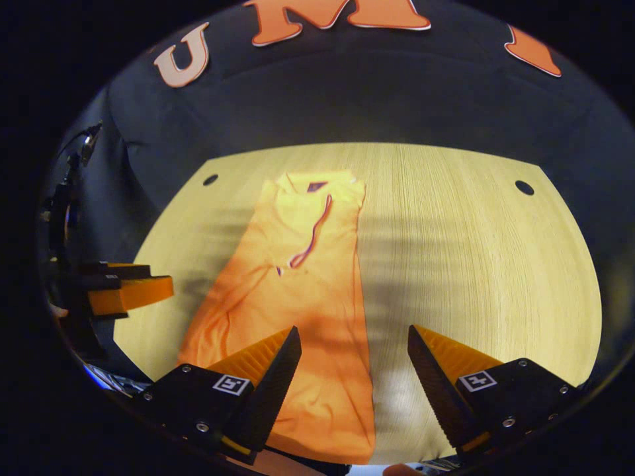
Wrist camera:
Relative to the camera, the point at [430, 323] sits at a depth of 206 millimeters.
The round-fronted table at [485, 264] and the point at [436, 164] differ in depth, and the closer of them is the round-fronted table at [485, 264].
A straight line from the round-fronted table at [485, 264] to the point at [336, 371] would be 261 millimeters long.
